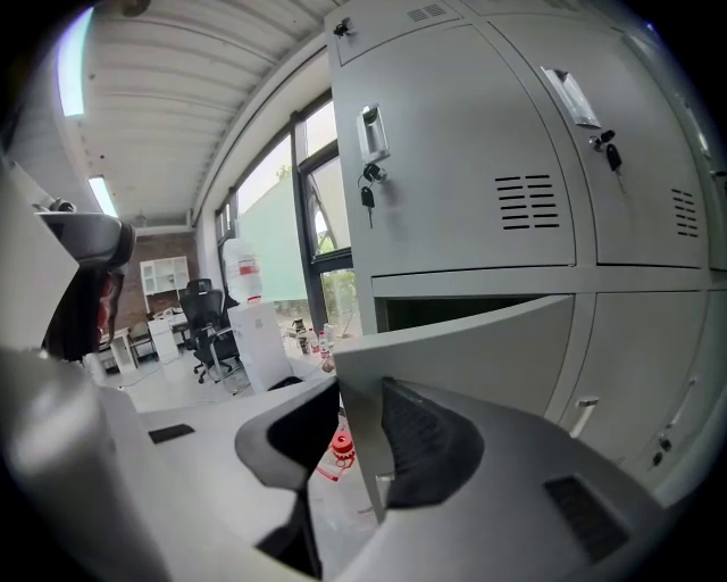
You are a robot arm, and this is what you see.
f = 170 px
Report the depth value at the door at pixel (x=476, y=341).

0.076 meters

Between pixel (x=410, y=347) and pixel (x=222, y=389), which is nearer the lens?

pixel (x=410, y=347)

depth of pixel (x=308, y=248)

1.279 meters

